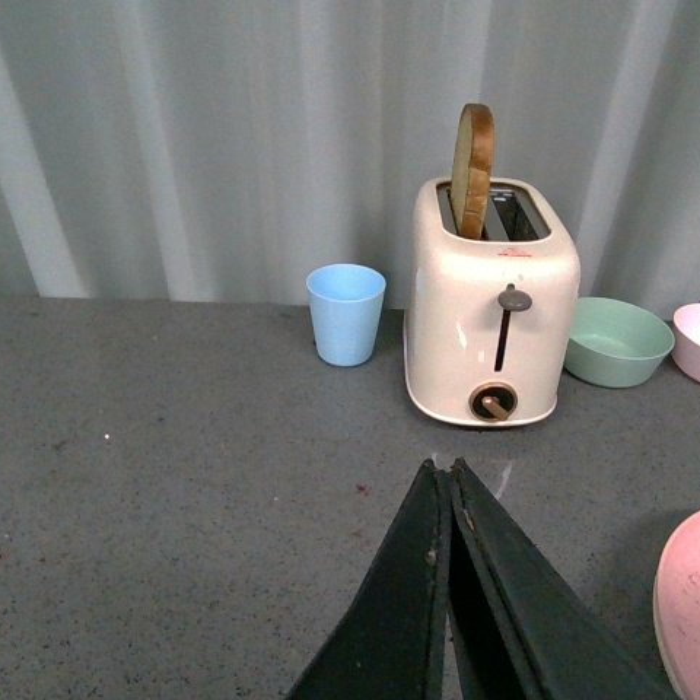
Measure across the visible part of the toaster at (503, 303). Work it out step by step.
Physical size: about 12.9 cm
Edges: (411, 295), (573, 310)
Size in the image = sqrt((573 - 411)^2 + (310 - 295)^2) = 163 px
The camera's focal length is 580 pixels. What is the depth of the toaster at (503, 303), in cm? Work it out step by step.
Depth = focal length * physical size / size in the image = 580 * 12.9 / 163 = 45.9 cm
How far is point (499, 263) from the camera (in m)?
0.427
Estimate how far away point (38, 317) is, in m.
0.657
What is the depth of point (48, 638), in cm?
34.4
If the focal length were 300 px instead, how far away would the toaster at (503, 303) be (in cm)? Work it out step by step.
Depth = focal length * physical size / size in the image = 300 * 12.9 / 163 = 23.7 cm
